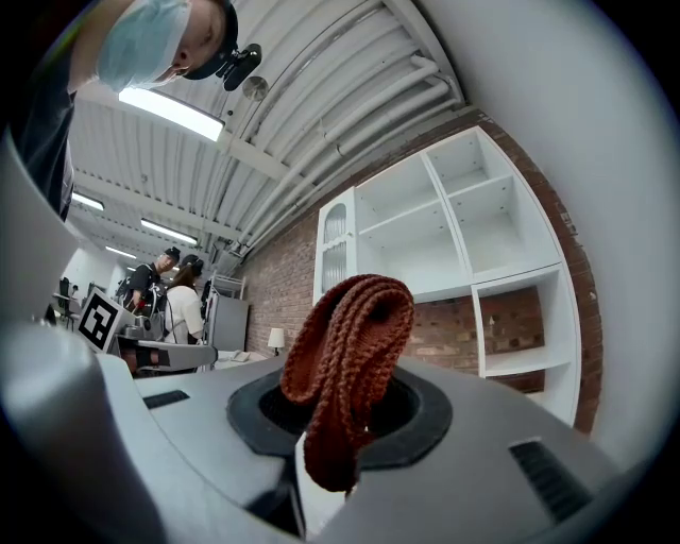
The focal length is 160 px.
depth reading for point 478,294: 1.6 ft
camera distance point 194,213 minus point 281,190: 2.5 ft
depth at point 473,366: 1.7 ft
viewer distance to point 213,248: 10.5 ft
